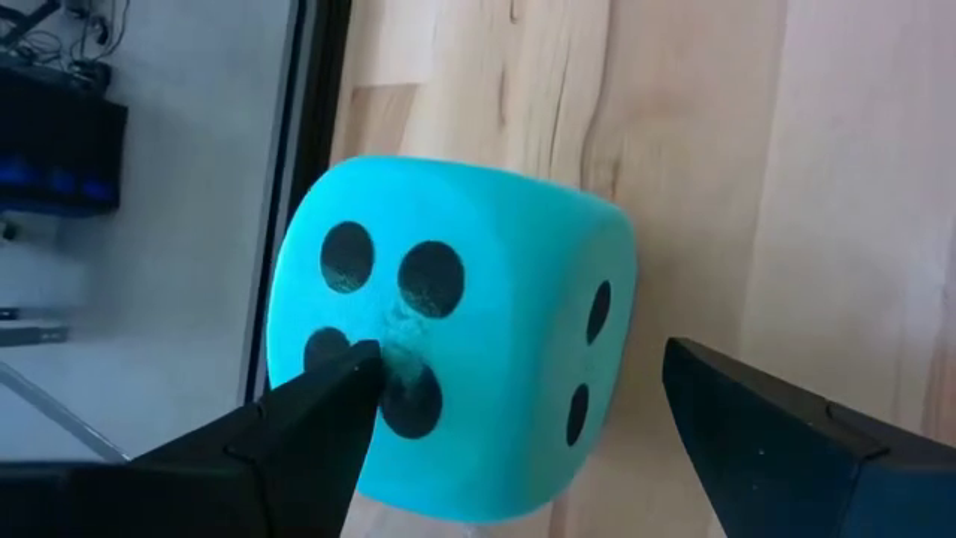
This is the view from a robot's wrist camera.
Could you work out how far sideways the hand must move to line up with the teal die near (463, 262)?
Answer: Left 0.5 in
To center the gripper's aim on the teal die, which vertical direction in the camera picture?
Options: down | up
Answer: up
